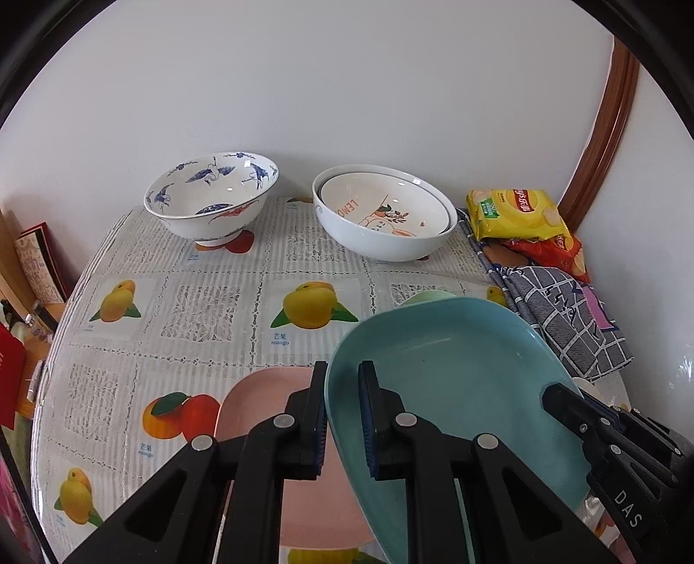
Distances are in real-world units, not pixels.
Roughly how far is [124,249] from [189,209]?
0.122 m

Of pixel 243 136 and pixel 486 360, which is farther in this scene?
pixel 243 136

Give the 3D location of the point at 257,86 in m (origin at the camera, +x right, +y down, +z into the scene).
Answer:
(-0.125, -0.318, 0.283)

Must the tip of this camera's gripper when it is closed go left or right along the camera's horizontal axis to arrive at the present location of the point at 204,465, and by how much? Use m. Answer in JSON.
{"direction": "left", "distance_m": 0.036}

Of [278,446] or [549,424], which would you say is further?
[549,424]

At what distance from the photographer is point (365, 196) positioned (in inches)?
15.81

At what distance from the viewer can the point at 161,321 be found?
0.796 ft

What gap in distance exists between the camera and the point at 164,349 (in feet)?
0.735

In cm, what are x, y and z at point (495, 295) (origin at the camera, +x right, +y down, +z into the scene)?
(21.3, -0.9, 32.9)

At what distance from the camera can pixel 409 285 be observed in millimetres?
321

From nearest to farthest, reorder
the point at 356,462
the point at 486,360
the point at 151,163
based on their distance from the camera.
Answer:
the point at 356,462
the point at 486,360
the point at 151,163

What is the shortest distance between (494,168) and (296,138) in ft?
1.250

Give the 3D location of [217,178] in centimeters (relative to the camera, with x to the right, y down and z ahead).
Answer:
(-19.4, -19.3, 35.1)

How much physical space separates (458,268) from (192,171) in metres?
0.427

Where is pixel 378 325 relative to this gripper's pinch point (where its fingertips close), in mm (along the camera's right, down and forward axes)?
(18, -23, 6)

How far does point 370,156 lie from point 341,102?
109mm

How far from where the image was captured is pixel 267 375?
0.668 feet

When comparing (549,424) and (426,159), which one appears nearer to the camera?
(549,424)

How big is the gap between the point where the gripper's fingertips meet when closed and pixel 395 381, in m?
0.030

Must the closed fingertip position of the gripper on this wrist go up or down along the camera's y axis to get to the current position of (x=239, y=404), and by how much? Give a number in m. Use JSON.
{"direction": "down", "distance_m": 0.046}

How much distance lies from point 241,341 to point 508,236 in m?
0.423

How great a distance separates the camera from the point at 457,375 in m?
0.142

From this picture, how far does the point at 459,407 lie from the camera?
0.134 metres

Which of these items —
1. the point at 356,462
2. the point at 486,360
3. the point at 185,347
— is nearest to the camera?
the point at 356,462

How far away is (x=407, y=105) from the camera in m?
0.332

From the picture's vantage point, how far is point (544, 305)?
267mm

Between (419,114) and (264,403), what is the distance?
0.455 meters
